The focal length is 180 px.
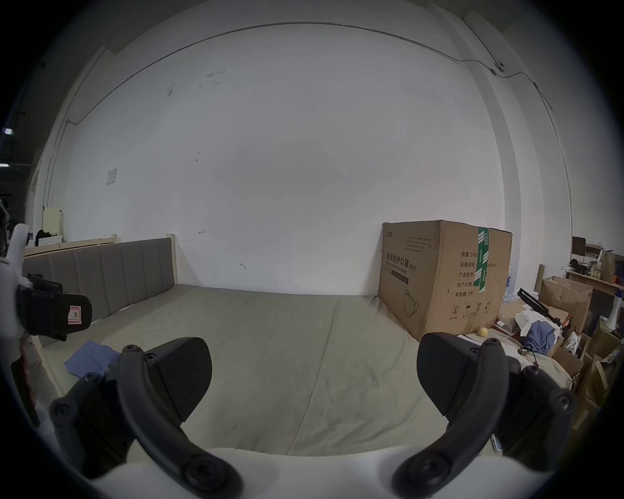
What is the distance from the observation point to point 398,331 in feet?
2.34

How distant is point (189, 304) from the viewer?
86.6 cm

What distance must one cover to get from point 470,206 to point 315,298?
1.48 metres

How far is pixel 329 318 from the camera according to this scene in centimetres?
85.9

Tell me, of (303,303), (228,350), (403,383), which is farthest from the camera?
(303,303)

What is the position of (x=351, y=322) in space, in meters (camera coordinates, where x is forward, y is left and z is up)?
(0.818, -0.190, -0.340)

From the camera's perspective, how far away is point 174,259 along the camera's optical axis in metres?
1.16

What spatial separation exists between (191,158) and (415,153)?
5.510 feet

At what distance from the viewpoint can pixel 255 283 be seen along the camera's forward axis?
1.20m

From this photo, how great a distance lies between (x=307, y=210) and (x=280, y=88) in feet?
3.30

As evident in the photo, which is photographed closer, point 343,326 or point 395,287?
point 343,326

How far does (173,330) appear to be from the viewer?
0.58m

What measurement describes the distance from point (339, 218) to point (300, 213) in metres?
0.25

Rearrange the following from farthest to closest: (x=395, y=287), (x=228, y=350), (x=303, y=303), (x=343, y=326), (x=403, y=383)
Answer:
(x=303, y=303)
(x=395, y=287)
(x=343, y=326)
(x=228, y=350)
(x=403, y=383)

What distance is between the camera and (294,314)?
34.46 inches

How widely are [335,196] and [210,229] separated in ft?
2.89

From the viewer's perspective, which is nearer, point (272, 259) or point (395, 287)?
point (395, 287)

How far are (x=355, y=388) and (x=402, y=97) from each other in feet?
6.09

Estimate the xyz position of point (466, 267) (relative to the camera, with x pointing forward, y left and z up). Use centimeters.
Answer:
(56.9, -62.3, -7.2)

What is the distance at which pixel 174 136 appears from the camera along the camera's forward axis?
3.512ft

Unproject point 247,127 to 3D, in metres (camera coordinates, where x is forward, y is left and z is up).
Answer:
(1.083, 0.460, 0.878)

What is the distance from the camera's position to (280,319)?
32.23 inches

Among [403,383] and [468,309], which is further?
[468,309]
